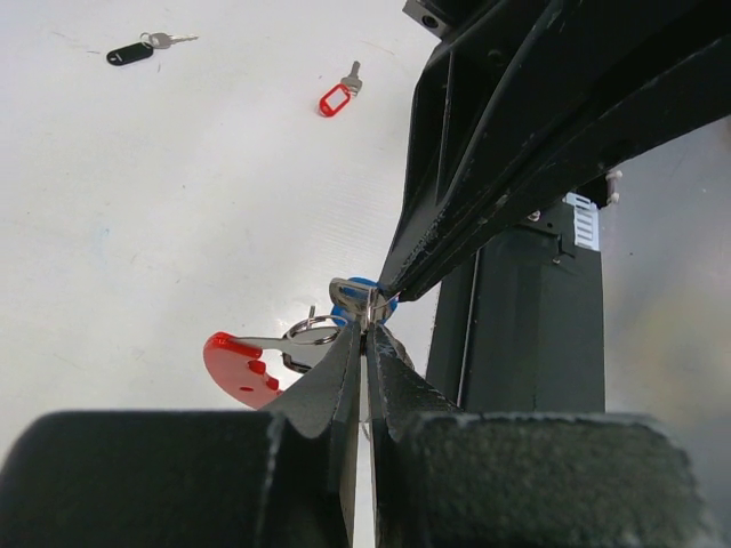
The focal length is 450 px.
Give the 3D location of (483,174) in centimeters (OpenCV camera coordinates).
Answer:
(3.2, -2.9, 12.3)

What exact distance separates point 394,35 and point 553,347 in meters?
0.433

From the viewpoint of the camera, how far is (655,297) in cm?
46.1

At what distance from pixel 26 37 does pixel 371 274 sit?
1.434ft

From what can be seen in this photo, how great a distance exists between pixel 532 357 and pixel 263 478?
40.4 centimetres

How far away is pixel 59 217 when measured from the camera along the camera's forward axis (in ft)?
1.254

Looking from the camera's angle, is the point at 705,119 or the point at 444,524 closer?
the point at 444,524

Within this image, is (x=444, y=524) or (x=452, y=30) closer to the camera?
(x=444, y=524)

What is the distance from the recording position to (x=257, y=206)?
425 mm

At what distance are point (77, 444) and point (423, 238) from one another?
116mm

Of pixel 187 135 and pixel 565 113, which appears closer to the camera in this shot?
pixel 565 113

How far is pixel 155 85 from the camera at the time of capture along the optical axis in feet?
1.528

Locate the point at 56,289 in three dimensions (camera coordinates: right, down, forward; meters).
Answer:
(-0.249, 0.007, 0.355)

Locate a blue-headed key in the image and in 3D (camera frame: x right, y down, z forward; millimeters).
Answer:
(363,295), at (-1, 5, 155)

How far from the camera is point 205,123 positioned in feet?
1.494

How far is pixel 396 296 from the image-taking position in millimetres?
157

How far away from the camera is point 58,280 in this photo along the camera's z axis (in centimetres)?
35.9

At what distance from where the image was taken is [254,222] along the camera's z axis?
1.366 feet
